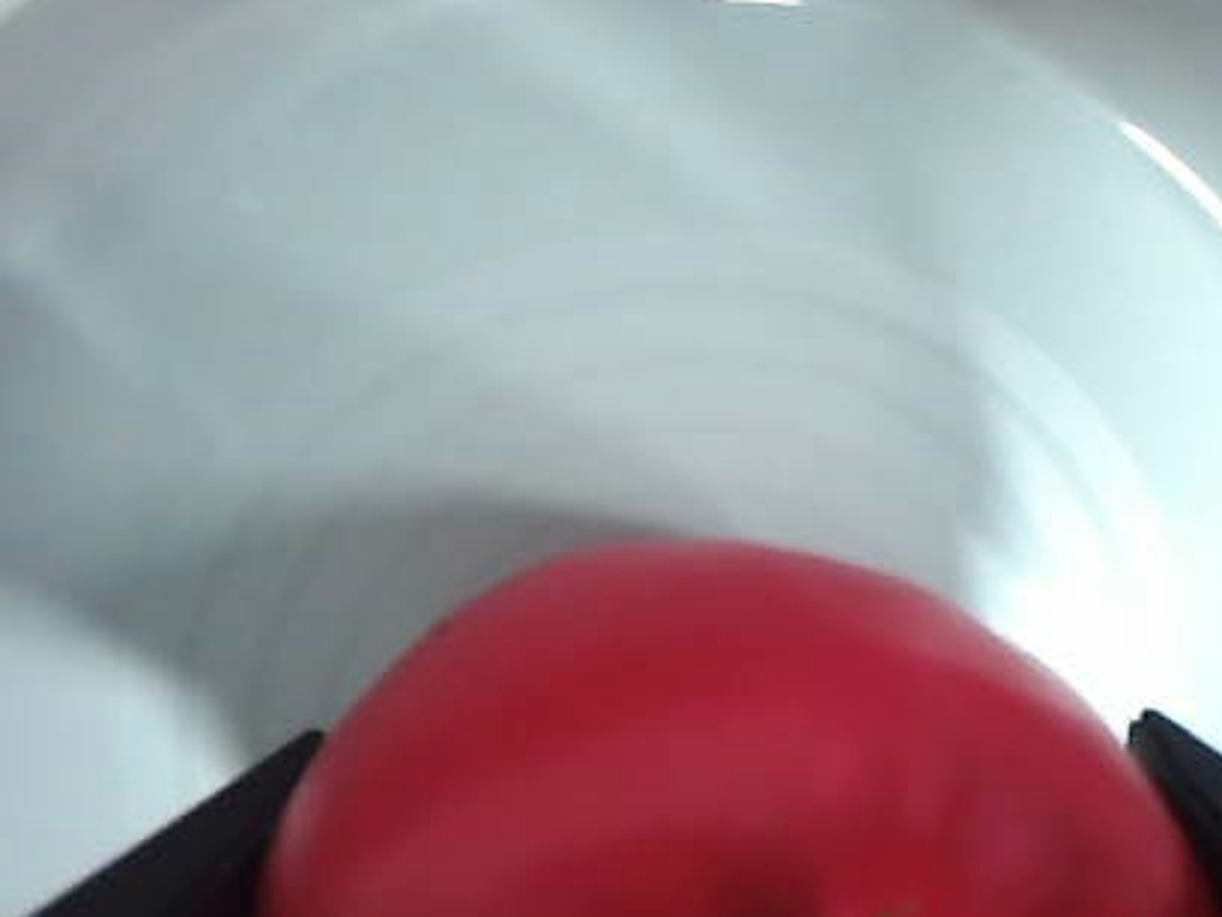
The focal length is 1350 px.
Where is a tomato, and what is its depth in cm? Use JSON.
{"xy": [640, 784], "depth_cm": 8.2}
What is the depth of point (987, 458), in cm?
13.5
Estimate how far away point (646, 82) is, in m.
0.12
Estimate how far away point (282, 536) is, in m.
0.13
